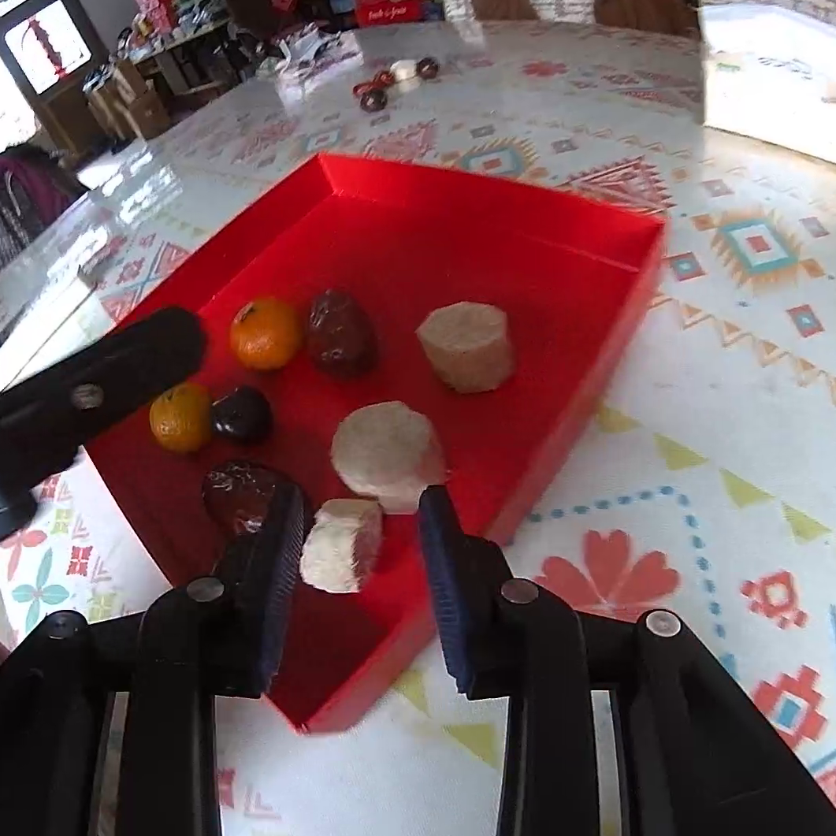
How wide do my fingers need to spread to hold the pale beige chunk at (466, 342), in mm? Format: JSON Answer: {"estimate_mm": 33}
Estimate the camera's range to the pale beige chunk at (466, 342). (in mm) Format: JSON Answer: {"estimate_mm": 178}
